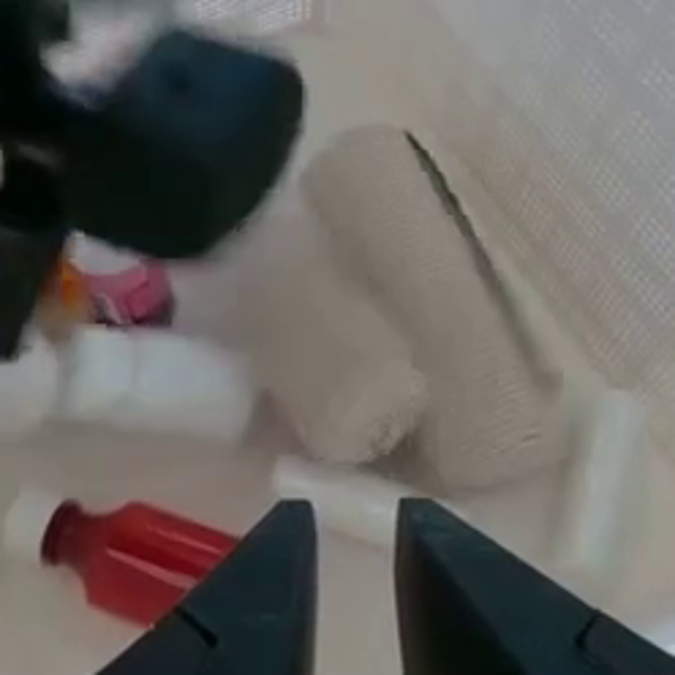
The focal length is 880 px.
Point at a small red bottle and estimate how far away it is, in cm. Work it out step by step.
Pixel: (137, 551)
Opposite edges: (94, 604), (131, 504)
Size in pixels = sqrt((131 - 94)^2 + (604 - 504)^2) = 107 px
True size ≈ 4.0 cm
Distance = focal length * true size / size in pixels = 880 * 4.0 / 107 = 32.9 cm
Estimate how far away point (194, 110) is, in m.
0.197
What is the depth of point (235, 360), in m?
0.368
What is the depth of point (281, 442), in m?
0.371
